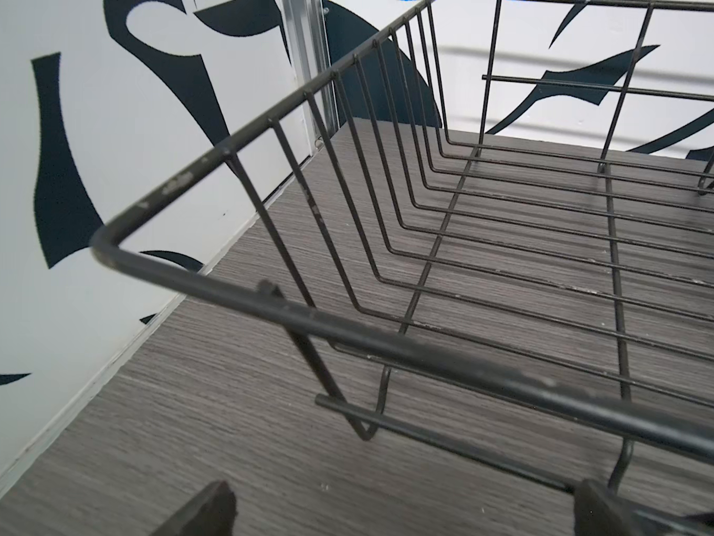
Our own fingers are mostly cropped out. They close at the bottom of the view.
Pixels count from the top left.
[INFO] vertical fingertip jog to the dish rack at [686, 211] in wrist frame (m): 0.021 up
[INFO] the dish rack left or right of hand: right
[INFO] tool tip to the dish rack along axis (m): 0.228
